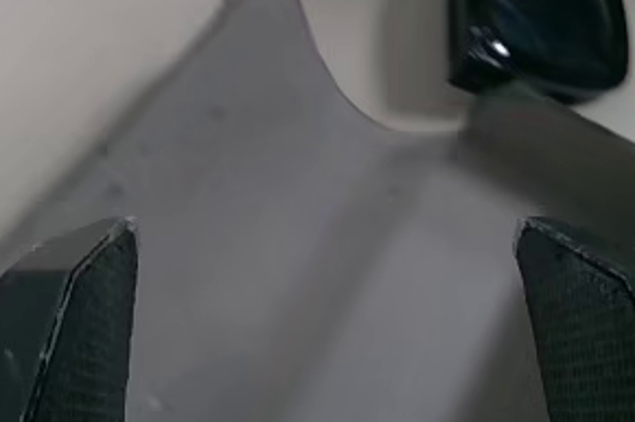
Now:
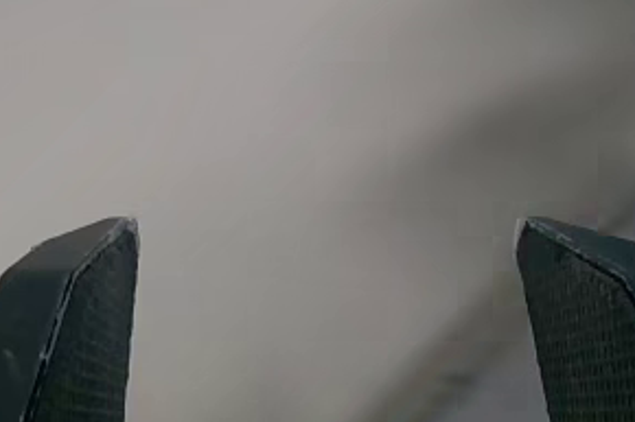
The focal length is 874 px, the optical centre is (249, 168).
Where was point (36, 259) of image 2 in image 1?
on the gripper
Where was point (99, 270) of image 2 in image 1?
on the gripper
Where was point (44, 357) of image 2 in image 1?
on the gripper
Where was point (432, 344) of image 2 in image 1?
out of view
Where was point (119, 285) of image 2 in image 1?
on the gripper
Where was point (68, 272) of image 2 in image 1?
on the gripper
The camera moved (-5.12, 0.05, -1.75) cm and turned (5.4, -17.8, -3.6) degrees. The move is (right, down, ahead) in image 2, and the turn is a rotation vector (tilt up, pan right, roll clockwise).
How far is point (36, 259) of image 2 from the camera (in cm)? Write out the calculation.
Match in image 1: it moves with the camera, so can't triangulate
Estimated depth ≈ 8.2 cm
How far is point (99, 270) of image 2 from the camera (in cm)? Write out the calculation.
Match in image 1: it moves with the camera, so can't triangulate
Estimated depth ≈ 8.5 cm
